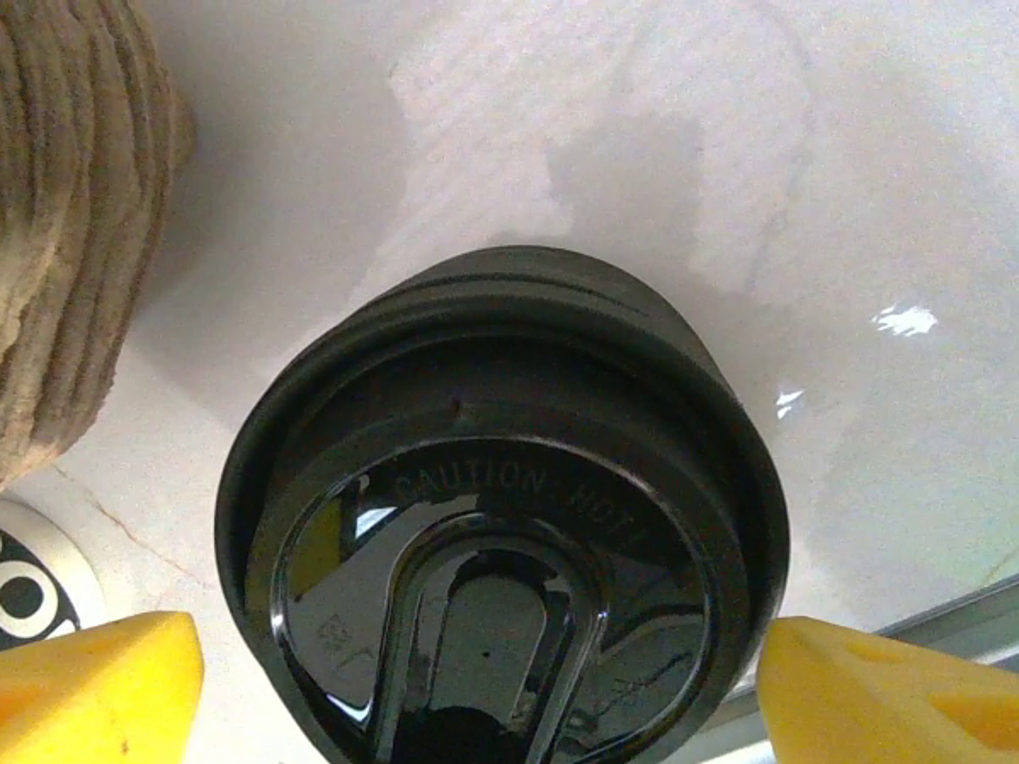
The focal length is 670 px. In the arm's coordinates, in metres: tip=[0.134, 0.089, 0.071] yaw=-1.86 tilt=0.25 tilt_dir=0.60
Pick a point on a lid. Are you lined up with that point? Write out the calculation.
Lid: at (500, 545)
Spot straight below the gripper: (480, 647)
Gap right in the image ≈ 0.003 m
Gap up in the image ≈ 0.018 m
Image right, in the arm's axes = (cos(yaw), sin(yaw)) = (cos(-1.86), sin(-1.86)) = (-0.285, -0.958)
Image up, in the arm's axes = (-sin(yaw), cos(yaw)) = (0.958, -0.285)
Move = gap right · image right + gap up · image up = 0.003 · (-0.285, -0.958) + 0.018 · (0.958, -0.285) = (0.016, -0.008) m
Target = tip + move = (0.134, 0.089) + (0.016, -0.008) = (0.150, 0.081) m
Distance to move = √(0.016² + (-0.008)²) = 0.018 m
Lined up (within 0.02 m)? 0.018 < 0.02, so yes
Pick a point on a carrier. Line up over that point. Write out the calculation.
Carrier: at (33, 222)
Spot straight below the gripper: (480, 647)
Gap right in the image ≈ -0.055 m
Gap up in the image ≈ 0.058 m
Image right, in the arm's axes = (cos(yaw), sin(yaw)) = (cos(-1.86), sin(-1.86)) = (-0.285, -0.958)
Image up, in the arm's axes = (-sin(yaw), cos(yaw)) = (0.958, -0.285)
Move = gap right · image right + gap up · image up = -0.055 · (-0.285, -0.958) + 0.058 · (0.958, -0.285) = (0.071, 0.036) m
Target = tip + move = (0.134, 0.089) + (0.071, 0.036) = (0.205, 0.125) m
Distance to move = √(0.071² + 0.036²) = 0.080 m
Lined up before moving (within 0.02 m)? 0.080 ≥ 0.02, so no
